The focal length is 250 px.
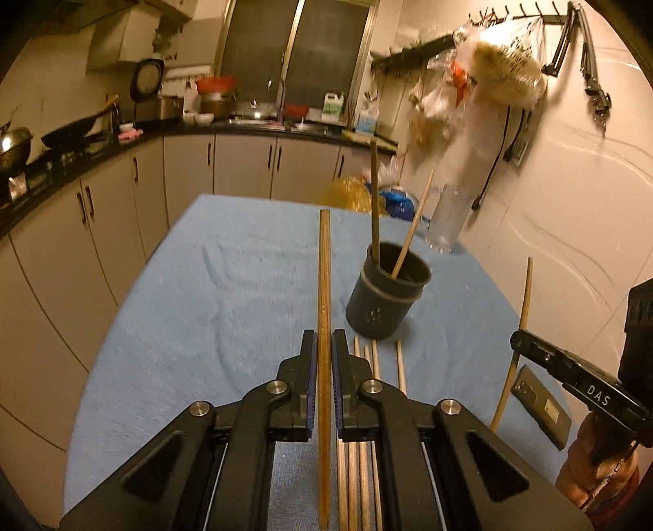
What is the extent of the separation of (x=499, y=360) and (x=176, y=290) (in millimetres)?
493

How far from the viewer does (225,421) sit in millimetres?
63

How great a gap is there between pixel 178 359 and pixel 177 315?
65 mm

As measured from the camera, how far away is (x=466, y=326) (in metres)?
0.362

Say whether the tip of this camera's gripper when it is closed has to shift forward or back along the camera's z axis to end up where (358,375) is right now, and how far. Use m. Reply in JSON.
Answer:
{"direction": "back", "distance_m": 0.046}

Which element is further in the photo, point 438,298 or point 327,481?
point 438,298

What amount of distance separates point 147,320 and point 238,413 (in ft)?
0.882

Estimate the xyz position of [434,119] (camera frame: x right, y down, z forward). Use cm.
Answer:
(45.1, -63.2, 82.6)

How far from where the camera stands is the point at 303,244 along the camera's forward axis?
17.77 inches

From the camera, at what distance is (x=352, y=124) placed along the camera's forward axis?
5.410ft

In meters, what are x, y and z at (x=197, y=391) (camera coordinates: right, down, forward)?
(-0.125, 0.118, 0.205)

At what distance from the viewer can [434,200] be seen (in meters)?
0.982

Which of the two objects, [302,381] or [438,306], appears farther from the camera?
[438,306]

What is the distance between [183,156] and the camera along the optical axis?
121.8cm

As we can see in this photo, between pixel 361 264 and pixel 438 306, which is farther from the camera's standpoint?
pixel 361 264

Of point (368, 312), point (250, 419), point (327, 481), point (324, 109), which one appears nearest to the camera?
point (250, 419)

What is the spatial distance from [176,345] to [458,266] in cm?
55.6

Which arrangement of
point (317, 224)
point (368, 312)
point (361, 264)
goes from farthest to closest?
point (317, 224) → point (361, 264) → point (368, 312)

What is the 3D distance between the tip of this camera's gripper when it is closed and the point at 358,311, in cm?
17.8

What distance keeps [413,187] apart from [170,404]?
4.158ft

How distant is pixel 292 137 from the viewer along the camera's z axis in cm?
126.2

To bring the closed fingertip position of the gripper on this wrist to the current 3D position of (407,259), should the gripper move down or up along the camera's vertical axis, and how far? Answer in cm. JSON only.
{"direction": "up", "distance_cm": 5.1}

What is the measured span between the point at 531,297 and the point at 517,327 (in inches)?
7.61

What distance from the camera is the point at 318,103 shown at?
1655 millimetres

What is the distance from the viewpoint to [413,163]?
116.1 centimetres

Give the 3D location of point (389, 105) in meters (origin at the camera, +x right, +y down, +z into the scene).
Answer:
(0.437, -1.119, 1.385)

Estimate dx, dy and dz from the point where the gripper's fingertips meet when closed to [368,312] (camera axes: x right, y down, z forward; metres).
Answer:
(0.052, 0.012, 0.161)
